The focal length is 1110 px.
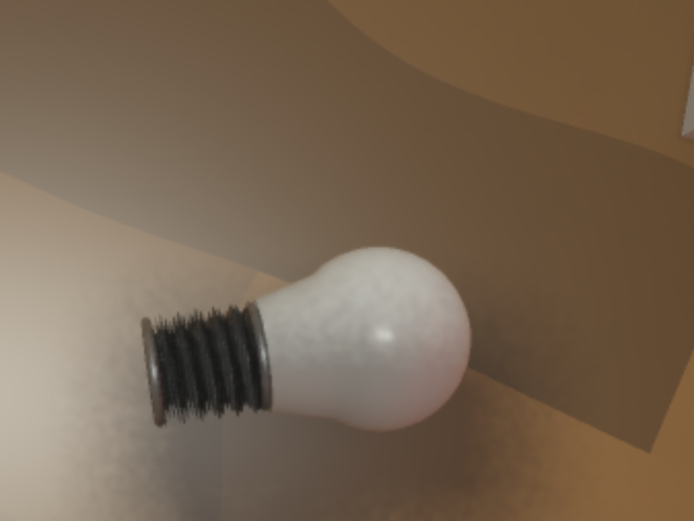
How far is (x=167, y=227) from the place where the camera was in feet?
0.588

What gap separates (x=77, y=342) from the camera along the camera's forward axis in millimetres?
174

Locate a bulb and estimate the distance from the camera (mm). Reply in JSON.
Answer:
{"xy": [322, 346], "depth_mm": 157}

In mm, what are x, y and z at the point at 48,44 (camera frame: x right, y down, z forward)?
(-49, -35, 180)

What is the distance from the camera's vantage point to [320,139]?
186 mm

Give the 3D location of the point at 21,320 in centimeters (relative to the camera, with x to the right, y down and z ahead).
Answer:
(-5.1, 0.9, 17.3)

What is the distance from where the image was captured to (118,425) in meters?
0.174

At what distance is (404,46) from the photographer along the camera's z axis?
0.628ft

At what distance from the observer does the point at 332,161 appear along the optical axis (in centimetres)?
18.6

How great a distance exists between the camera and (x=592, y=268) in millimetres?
192

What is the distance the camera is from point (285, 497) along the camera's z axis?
0.582 ft
